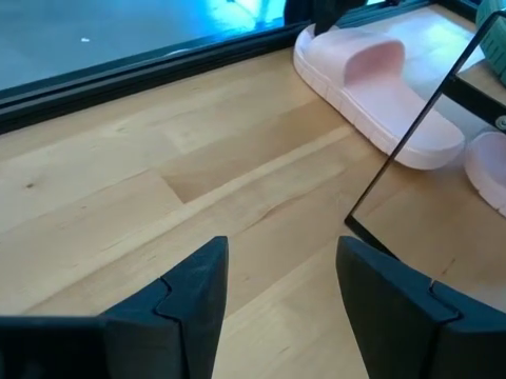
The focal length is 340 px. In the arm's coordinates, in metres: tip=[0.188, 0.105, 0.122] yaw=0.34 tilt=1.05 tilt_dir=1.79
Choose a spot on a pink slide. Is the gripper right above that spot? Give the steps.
Pink slide: at (383, 90)
Where the gripper would land: (215, 360)
Gap right in the image ≈ 0.175 m
Gap up in the image ≈ 0.289 m
Image right, in the arm's axes = (cos(yaw), sin(yaw)) = (cos(0.34), sin(0.34)) = (0.943, 0.333)
Image up, in the arm's axes = (-sin(yaw), cos(yaw)) = (-0.333, 0.943)
Move = gap right × image right + gap up × image up = 0.175 × (0.943, 0.333) + 0.289 × (-0.333, 0.943) = (0.069, 0.331) m
Goal = tip + move = (0.188, 0.105) + (0.069, 0.331) = (0.257, 0.436) m
Length of the move = √(0.069² + 0.331²) = 0.338 m
Lined up (within 0.02 m)? 0.338 ≥ 0.02, so no
